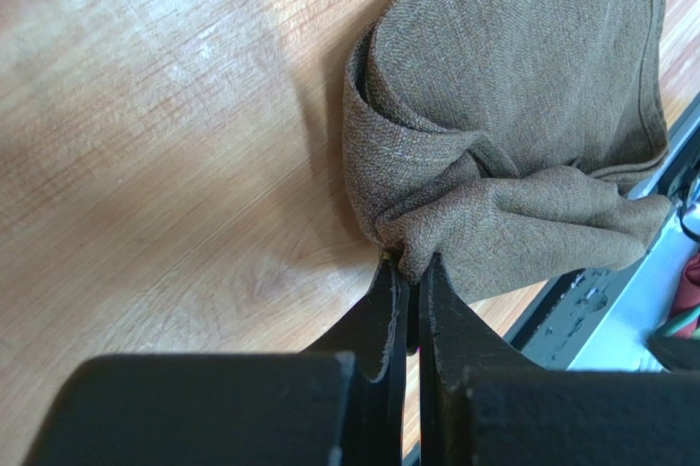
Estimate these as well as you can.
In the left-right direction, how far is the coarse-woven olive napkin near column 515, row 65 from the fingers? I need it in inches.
1.4 in to the right to line up with the coarse-woven olive napkin near column 515, row 65.
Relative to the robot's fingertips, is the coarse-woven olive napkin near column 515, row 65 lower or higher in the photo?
In the photo, the coarse-woven olive napkin near column 515, row 65 appears higher than the robot's fingertips.
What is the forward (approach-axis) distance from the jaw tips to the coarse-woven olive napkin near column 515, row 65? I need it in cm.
7.0 cm from the fingertips.
